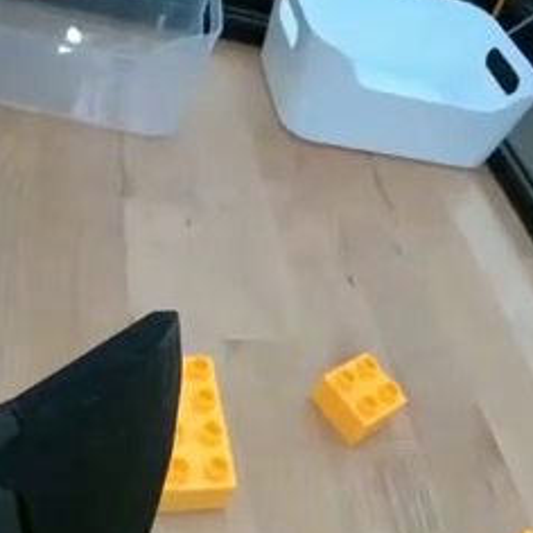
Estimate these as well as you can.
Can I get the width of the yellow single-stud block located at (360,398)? 1.3 inches
